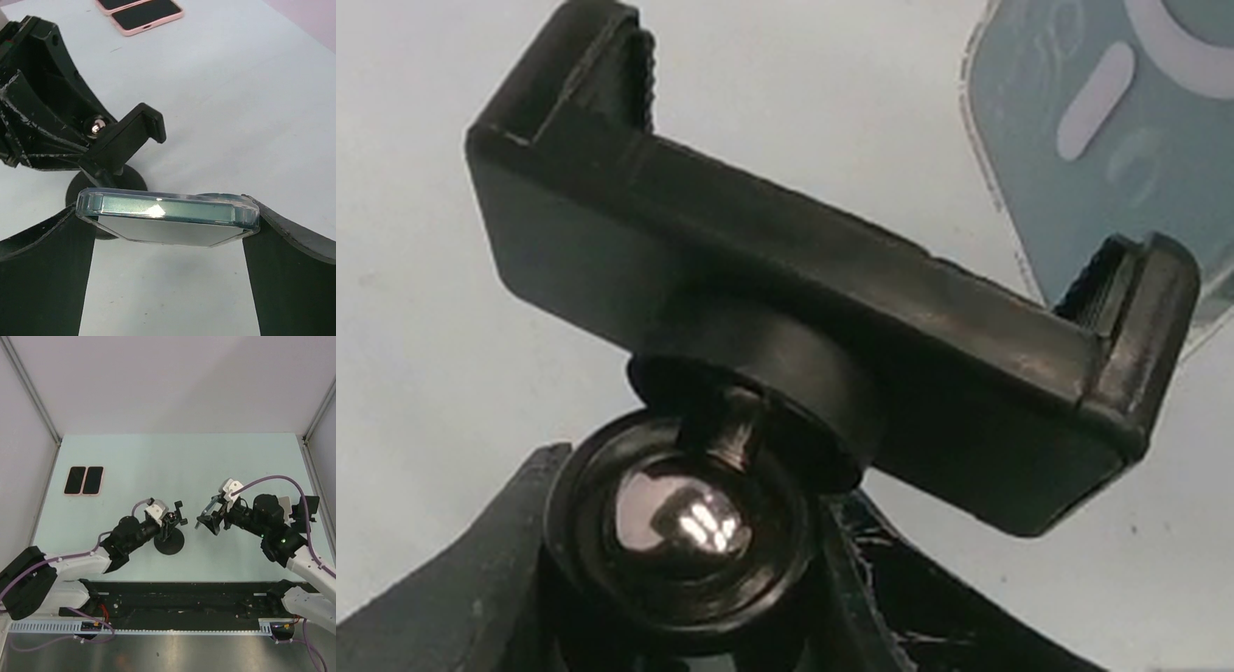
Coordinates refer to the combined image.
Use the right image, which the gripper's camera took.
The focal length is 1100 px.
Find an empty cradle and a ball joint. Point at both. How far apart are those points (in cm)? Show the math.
Empty cradle: pixel (822, 317), depth ≈ 10.9 cm
Ball joint: pixel (682, 532), depth ≈ 10.4 cm
Gap across the image ≈ 2.5 cm
Depth gap = 10.9 − 10.4 = 0.5 cm
Distance = √(gap across the image² + depth gap²) = √(2.5² + 0.5²) = 2.5 cm
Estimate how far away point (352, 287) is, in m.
0.339
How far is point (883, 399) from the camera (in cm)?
11.4
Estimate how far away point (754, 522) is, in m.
0.106
